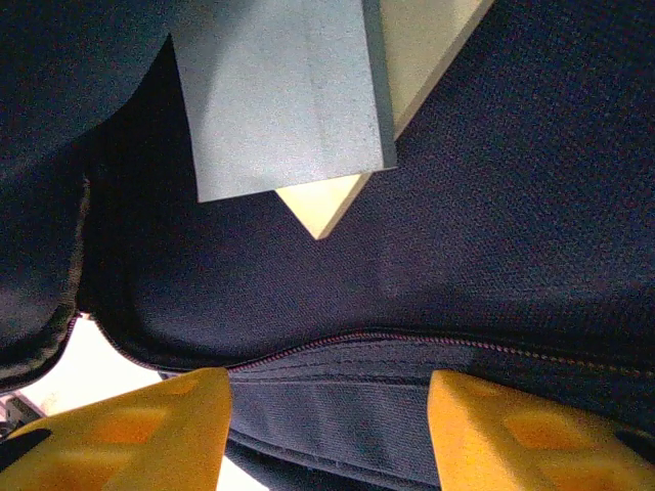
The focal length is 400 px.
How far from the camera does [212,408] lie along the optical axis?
0.080 m

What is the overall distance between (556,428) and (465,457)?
1.6 centimetres

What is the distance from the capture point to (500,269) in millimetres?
79

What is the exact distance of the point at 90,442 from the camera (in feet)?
0.204

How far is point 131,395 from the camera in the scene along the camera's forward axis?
7.6 centimetres

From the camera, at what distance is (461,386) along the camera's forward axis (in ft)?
0.264

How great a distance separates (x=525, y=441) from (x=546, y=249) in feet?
0.114

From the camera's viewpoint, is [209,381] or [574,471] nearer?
[574,471]

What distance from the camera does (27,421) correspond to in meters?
0.464

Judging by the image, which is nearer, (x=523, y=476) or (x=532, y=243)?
(x=523, y=476)

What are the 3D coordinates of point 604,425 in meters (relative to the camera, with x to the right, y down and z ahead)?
(0.046, 0.030, 0.066)

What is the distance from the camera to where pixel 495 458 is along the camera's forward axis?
60 mm

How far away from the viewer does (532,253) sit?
76 mm

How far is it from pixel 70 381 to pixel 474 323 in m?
0.440

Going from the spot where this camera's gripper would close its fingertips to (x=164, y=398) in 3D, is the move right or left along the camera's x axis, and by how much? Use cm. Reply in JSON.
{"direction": "left", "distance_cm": 3.2}

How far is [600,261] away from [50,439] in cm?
9.5

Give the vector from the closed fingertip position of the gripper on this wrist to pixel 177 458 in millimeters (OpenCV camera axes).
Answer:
(-25, 0, -30)

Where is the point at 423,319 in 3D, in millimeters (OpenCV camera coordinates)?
(23, 17, 94)

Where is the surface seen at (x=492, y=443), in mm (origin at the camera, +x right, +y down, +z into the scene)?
(26, 31, 62)

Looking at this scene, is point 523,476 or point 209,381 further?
point 209,381

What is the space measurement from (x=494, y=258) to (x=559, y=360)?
2.2 centimetres

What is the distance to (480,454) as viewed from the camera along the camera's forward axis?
2.57 inches

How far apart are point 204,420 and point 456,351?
0.053m

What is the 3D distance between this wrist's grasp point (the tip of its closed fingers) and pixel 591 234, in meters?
0.062
